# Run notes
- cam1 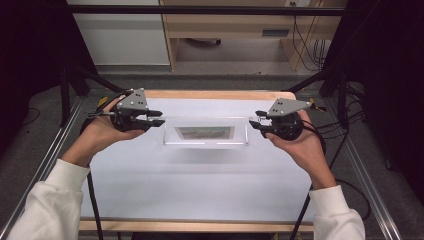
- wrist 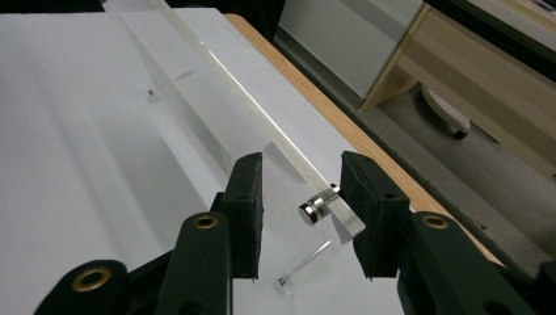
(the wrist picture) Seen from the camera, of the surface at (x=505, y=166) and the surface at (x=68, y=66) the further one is the surface at (x=505, y=166).
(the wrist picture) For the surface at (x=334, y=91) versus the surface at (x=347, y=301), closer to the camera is the surface at (x=347, y=301).
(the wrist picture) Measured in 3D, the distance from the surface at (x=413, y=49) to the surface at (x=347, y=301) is 1.31 m.
